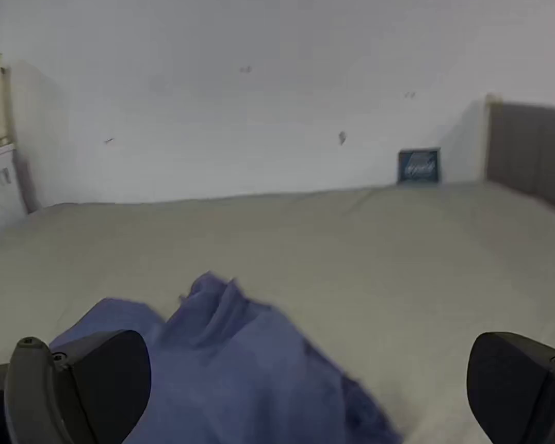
Can you tell me whether the spot at x=336, y=21 or the spot at x=379, y=149 is closer to the camera?
the spot at x=336, y=21
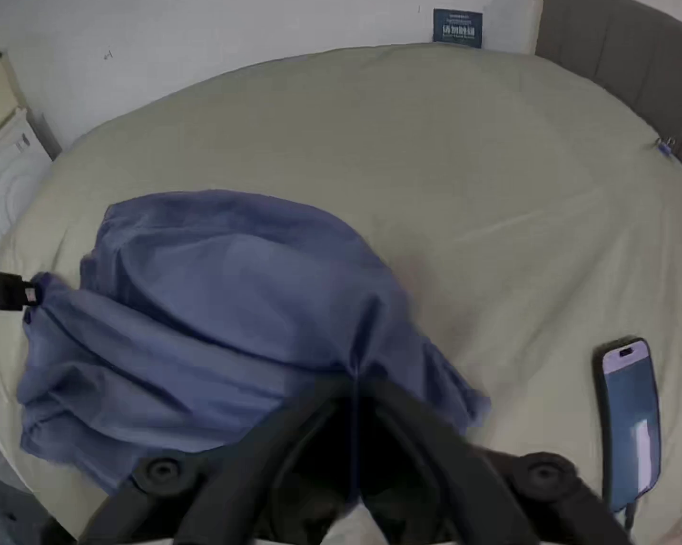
Can you tell me whether the spot at x=449, y=227 or the spot at x=350, y=94 is closer to the camera?
the spot at x=449, y=227
